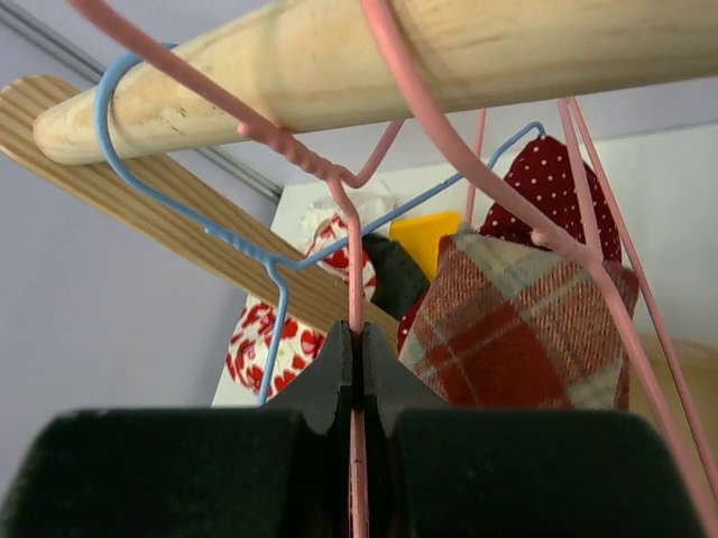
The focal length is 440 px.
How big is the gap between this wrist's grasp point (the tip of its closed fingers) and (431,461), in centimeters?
11.8

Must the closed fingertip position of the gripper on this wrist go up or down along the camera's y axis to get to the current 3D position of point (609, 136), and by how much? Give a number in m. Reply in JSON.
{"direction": "up", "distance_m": 0.220}

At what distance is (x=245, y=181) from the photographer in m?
1.039

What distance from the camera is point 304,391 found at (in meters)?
0.087

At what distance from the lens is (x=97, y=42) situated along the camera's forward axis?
2.365 feet

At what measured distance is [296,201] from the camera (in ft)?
3.386

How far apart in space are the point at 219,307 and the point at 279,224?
0.778 ft

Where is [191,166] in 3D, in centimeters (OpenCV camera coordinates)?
(-37.1, -23.1, 94.2)

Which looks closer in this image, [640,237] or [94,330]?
[640,237]

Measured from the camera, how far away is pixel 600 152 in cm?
64.1

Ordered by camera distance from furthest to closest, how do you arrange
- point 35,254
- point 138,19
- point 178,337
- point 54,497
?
point 178,337 > point 35,254 > point 138,19 > point 54,497

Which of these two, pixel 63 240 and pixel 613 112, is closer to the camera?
pixel 613 112

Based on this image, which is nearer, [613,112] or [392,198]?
[613,112]

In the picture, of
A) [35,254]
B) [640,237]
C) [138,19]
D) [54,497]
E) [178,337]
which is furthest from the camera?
[178,337]

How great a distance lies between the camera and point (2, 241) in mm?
694

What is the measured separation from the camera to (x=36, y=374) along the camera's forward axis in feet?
2.406

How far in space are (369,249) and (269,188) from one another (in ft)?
1.610

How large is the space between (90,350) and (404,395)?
2.895ft

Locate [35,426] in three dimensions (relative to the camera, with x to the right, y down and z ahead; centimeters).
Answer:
(-55.5, 25.8, 73.4)

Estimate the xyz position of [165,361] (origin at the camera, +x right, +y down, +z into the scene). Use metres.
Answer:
(-0.412, 0.183, 0.910)

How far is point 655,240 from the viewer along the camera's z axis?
21.84 inches

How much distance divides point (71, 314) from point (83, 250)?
0.116 meters

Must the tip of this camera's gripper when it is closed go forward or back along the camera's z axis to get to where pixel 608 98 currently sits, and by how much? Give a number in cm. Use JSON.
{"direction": "forward", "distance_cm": 41.8}

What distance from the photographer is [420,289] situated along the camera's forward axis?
69.3 centimetres

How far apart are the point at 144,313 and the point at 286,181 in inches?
17.03

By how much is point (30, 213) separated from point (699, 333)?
0.977 meters

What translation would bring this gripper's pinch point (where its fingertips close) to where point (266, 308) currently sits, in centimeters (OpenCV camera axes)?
(-17.4, 4.4, 64.7)
